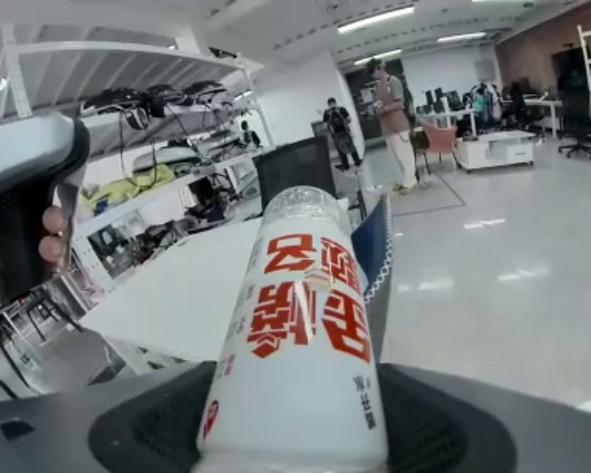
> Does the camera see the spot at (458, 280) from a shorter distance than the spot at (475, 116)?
Yes
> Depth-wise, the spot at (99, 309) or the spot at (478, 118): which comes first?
The spot at (99, 309)
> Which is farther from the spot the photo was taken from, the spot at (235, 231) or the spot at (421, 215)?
The spot at (421, 215)
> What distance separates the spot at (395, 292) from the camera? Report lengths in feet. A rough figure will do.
4 ft
